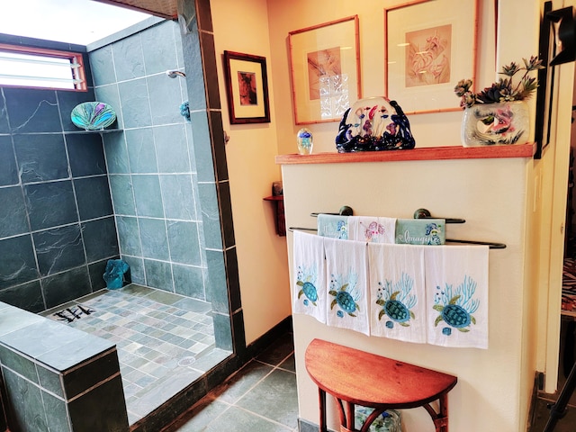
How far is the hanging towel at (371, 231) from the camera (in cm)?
136.4
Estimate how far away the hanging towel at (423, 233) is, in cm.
127.1
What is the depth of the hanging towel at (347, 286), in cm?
143.5
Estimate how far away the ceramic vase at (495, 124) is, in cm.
115.5
